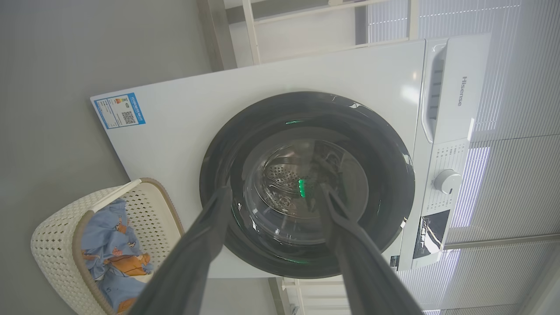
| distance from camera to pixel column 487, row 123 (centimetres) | 131 |
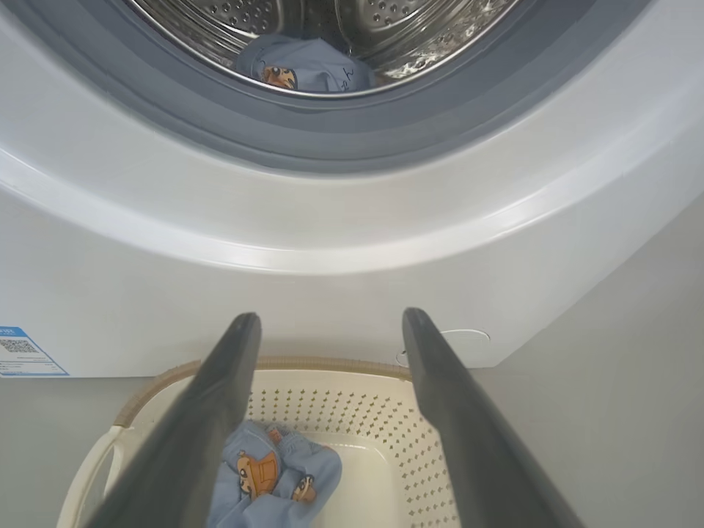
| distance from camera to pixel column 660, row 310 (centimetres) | 65 |
